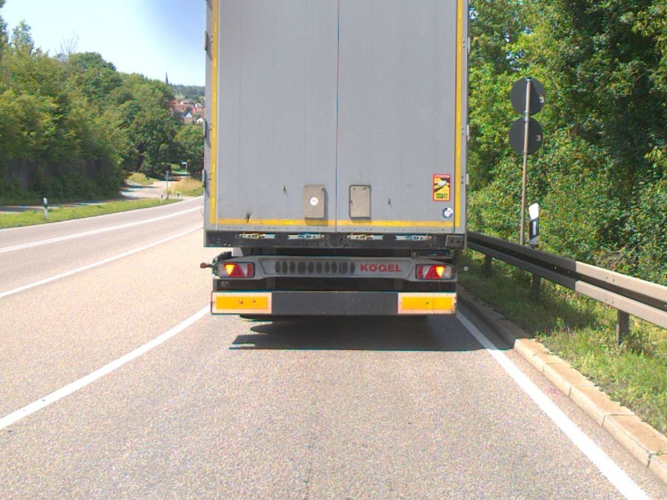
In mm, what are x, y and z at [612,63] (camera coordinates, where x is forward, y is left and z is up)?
(16153, -4532, 2890)

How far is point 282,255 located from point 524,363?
11.6 feet

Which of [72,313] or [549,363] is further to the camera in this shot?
[72,313]

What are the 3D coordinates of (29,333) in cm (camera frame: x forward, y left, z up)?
(1086, 318, -83)

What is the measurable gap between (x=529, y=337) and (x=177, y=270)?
1022 cm

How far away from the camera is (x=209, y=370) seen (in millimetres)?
8790

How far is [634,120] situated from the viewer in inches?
673

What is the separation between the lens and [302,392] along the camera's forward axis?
311 inches

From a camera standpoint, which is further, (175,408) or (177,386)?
(177,386)

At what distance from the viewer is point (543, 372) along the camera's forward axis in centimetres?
875

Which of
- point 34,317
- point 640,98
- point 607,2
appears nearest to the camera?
point 34,317

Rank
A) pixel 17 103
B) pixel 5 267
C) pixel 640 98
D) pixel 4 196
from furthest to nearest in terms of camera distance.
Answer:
pixel 17 103 > pixel 4 196 > pixel 5 267 > pixel 640 98

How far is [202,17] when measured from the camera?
9606 millimetres

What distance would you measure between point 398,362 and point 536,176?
589 inches

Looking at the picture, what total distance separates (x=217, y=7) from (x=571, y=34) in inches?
418

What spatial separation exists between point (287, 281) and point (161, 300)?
422 cm

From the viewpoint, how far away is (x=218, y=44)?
9.63 meters

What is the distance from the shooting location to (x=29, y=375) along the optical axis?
840 centimetres

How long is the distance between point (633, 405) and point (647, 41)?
414 inches

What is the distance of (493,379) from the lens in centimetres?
931

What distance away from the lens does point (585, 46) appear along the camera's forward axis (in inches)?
645

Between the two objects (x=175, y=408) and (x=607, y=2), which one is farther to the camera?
(x=607, y=2)

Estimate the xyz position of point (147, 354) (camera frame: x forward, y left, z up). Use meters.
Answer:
(9.39, 1.70, -0.90)
